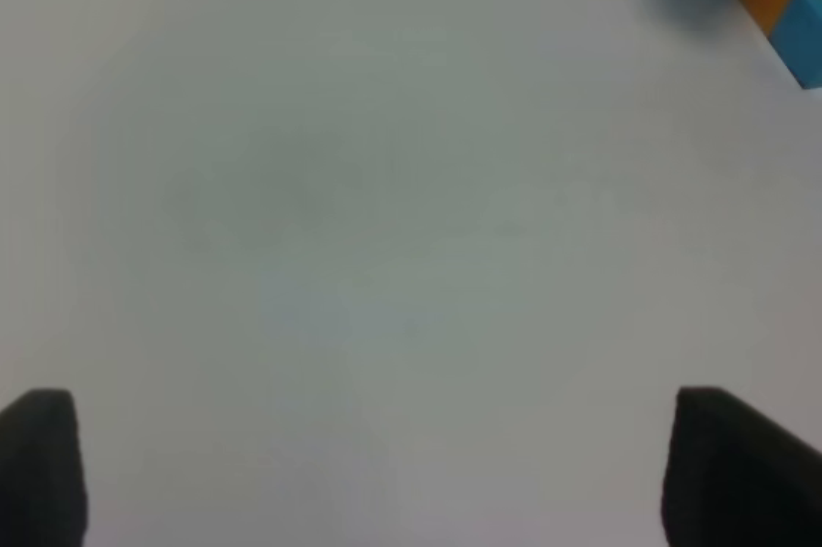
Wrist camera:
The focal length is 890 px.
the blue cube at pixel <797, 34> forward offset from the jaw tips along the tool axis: 38 cm
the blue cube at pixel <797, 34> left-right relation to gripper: right
